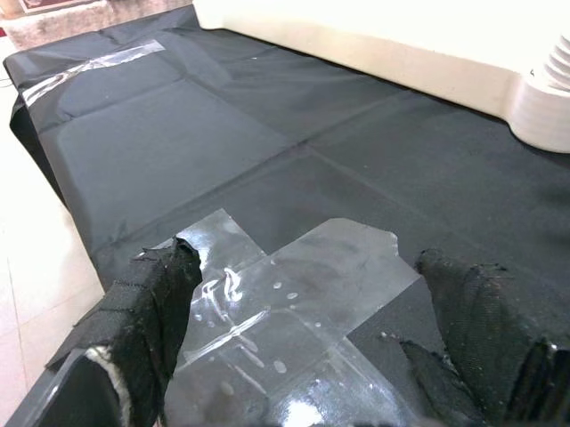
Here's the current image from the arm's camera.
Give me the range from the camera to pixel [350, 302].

Approximately 15.8 cm.

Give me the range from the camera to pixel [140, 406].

Approximately 6.8 cm.

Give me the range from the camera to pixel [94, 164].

Approximately 28.2 cm.

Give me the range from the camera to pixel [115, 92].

Approximately 37.4 cm.

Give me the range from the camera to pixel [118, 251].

Approximately 20.6 cm.

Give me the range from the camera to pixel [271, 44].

Approximately 43.1 cm.

